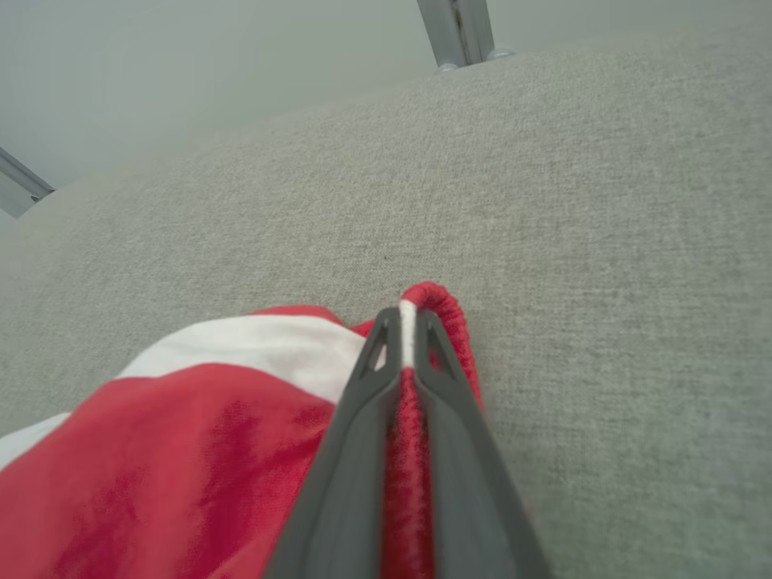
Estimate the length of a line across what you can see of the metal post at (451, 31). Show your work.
Actual size ≈ 7.5 cm
Opposite edges: (428, 36), (490, 24)
Apparent size = √((490 − 428)² + (36 − 24)²) = 63 px
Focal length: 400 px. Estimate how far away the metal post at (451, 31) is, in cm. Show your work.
Depth = focal length × actual size ÷ apparent size = 400 × 7.5 ÷ 63 = 47.6 cm
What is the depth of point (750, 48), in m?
0.156
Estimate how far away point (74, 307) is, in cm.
22.9
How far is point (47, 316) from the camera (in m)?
0.238
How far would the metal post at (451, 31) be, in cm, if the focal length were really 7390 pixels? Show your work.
Depth = focal length × actual size ÷ apparent size = 7390 × 7.5 ÷ 63 = 879.8 cm
